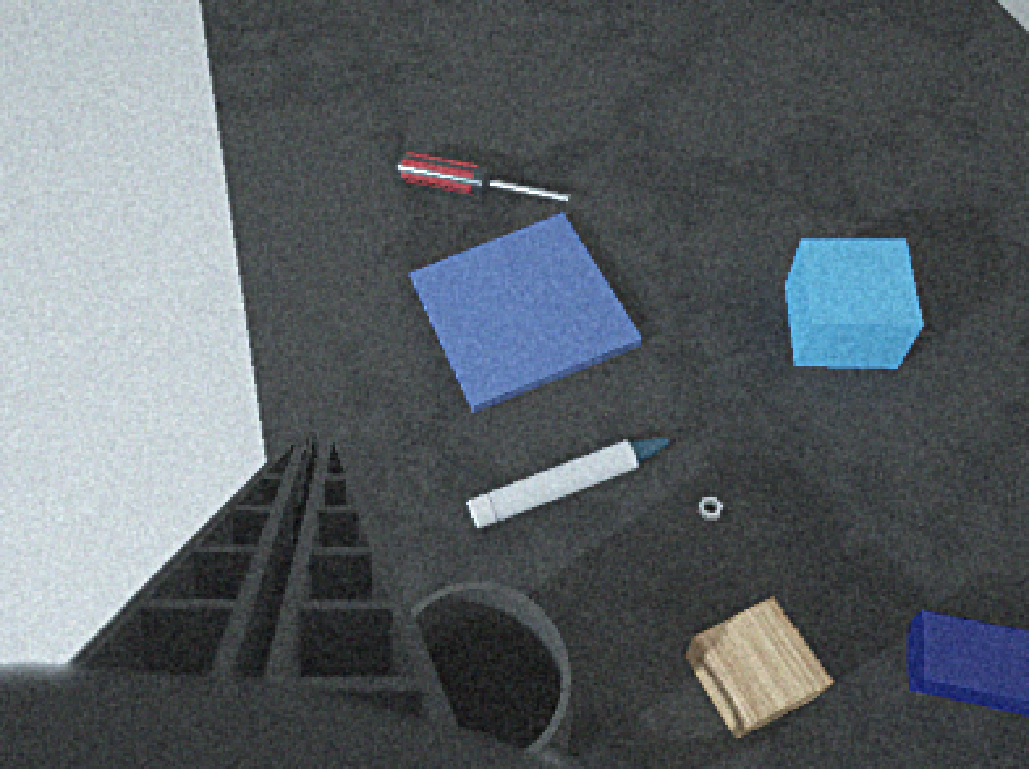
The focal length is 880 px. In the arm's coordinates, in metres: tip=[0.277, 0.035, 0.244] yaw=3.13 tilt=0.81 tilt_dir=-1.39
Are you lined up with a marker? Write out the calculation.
Marker: at (564, 479)
Where the gripper would land if lowered straight down: (472, 718)
Offset right in the picture ≈ 0.053 m
Offset up in the picture ≈ 0.110 m
Picture right, in the arm's axes = (cos(yaw), sin(yaw)) = (cos(3.13), sin(3.13)) = (-1.000, 0.012)
Picture up, in the arm's axes = (-sin(yaw), cos(yaw)) = (-0.012, -1.000)
Move = offset right × picture right + offset up × picture up = 0.053 × (-1.000, 0.012) + 0.110 × (-0.012, -1.000) = (-0.054, -0.109) m
New position = tip + move = (0.277, 0.035) + (-0.054, -0.109) = (0.223, -0.074) m
Length of the move = √((-0.054)² + (-0.109)²) = 0.122 m
Lined up (within 0.02 m)? 0.122 ≥ 0.02, so no
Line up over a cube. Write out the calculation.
Cube: at (755, 668)
Where the gripper would land if lowered straight down: (472, 718)
Offset right in the picture ≈ 0.120 m
Offset up in the picture ≈ 0.010 m
Picture right, in the arm's axes = (cos(yaw), sin(yaw)) = (cos(3.13), sin(3.13)) = (-1.000, 0.012)
Picture up, in the arm's axes = (-sin(yaw), cos(yaw)) = (-0.012, -1.000)
Move = offset right × picture right + offset up × picture up = 0.120 × (-1.000, 0.012) + 0.010 × (-0.012, -1.000) = (-0.120, -0.009) m
New position = tip + move = (0.277, 0.035) + (-0.120, -0.009) = (0.157, 0.026) m
Length of the move = √((-0.120)² + (-0.009)²) = 0.120 m
Lined up to begin with (within 0.02 m)? 0.120 ≥ 0.02, so no
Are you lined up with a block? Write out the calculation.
Block: at (985, 665)
Where the gripper would land if lowered straight down: (472, 718)
Offset right in the picture ≈ 0.212 m
Offset up in the picture ≈ 0.010 m
Picture right, in the arm's axes = (cos(yaw), sin(yaw)) = (cos(3.13), sin(3.13)) = (-1.000, 0.012)
Picture up, in the arm's axes = (-sin(yaw), cos(yaw)) = (-0.012, -1.000)
Move = offset right × picture right + offset up × picture up = 0.212 × (-1.000, 0.012) + 0.010 × (-0.012, -1.000) = (-0.212, -0.007) m
New position = tip + move = (0.277, 0.035) + (-0.212, -0.007) = (0.065, 0.028) m
Length of the move = √((-0.212)² + (-0.007)²) = 0.212 m
Lined up (within 0.02 m)? 0.212 ≥ 0.02, so no
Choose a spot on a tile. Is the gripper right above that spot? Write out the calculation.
Tile: at (522, 312)
Where the gripper would land if lowered straight down: (472, 718)
Offset right in the picture ≈ 0.040 m
Offset up in the picture ≈ 0.217 m
Picture right, in the arm's axes = (cos(yaw), sin(yaw)) = (cos(3.13), sin(3.13)) = (-1.000, 0.012)
Picture up, in the arm's axes = (-sin(yaw), cos(yaw)) = (-0.012, -1.000)
Move = offset right × picture right + offset up × picture up = 0.040 × (-1.000, 0.012) + 0.217 × (-0.012, -1.000) = (-0.043, -0.217) m
New position = tip + move = (0.277, 0.035) + (-0.043, -0.217) = (0.234, -0.182) m
Length of the move = √((-0.043)² + (-0.217)²) = 0.221 m
Lined up (within 0.02 m)? 0.221 ≥ 0.02, so no
